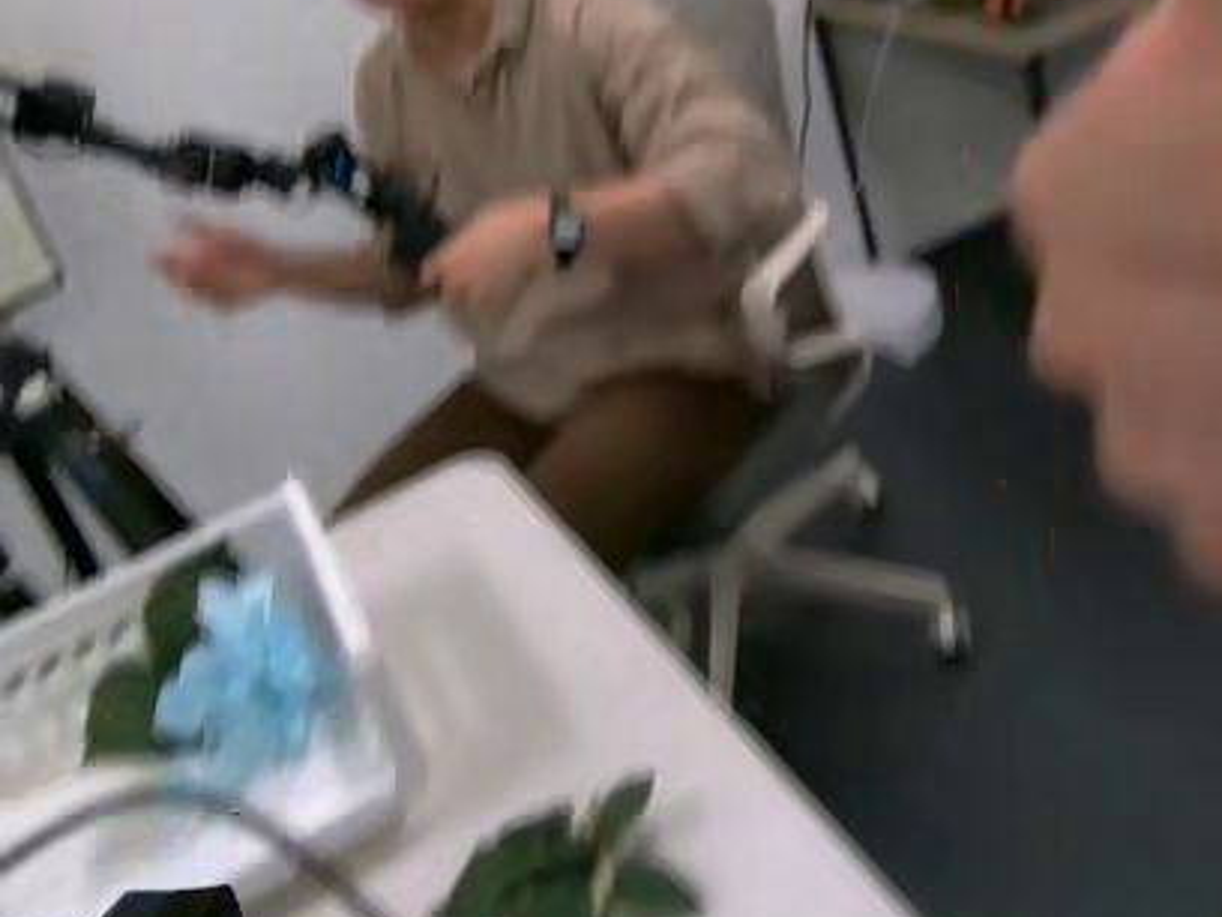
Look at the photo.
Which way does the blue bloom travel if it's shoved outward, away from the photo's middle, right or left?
left
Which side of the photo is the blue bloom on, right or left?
left
